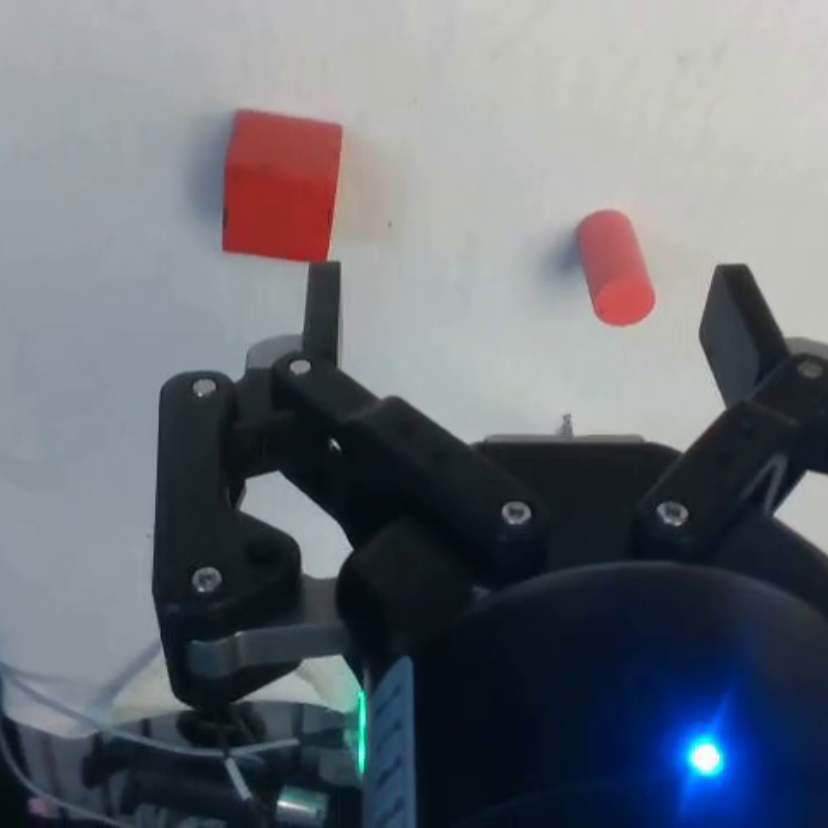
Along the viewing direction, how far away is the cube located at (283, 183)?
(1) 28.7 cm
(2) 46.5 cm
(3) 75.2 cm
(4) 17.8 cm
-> 2
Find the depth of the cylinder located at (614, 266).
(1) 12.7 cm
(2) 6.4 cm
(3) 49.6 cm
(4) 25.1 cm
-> 3
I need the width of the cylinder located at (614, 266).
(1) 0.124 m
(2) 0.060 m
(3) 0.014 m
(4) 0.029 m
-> 4
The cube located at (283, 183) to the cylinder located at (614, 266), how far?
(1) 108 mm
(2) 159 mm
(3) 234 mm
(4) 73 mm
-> 2
